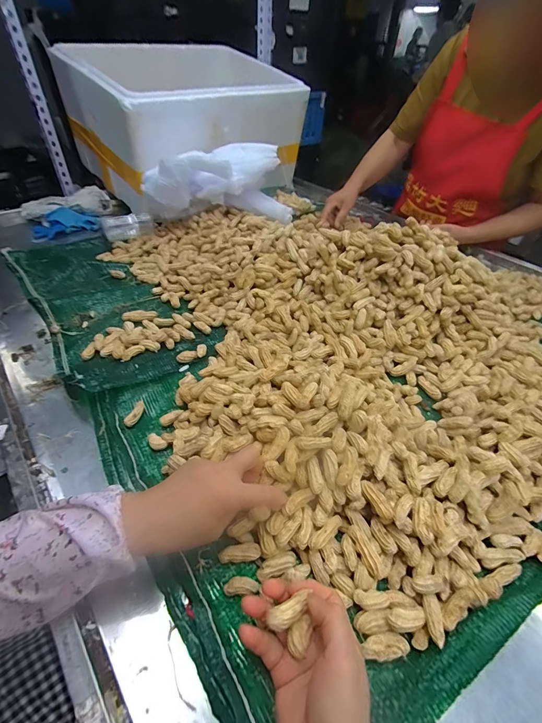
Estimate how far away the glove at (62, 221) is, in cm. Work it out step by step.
Edges: (32, 230), (97, 218)
Real size ≈ 18.3 cm
Apparent size = √((97 - 32)² + (230 - 218)²) = 66 px
Focal length ≈ 320 px
Depth = focal length × real size / apparent size = 320 × 18.3 / 66 = 88.7 cm
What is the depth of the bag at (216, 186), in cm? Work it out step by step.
Edges: (145, 205), (292, 209)
Real size ≈ 36.5 cm
Apparent size = √((292 - 145)² + (209 - 205)²) = 147 px
Depth = focal length × real size / apparent size = 320 × 36.5 / 147 = 79.5 cm
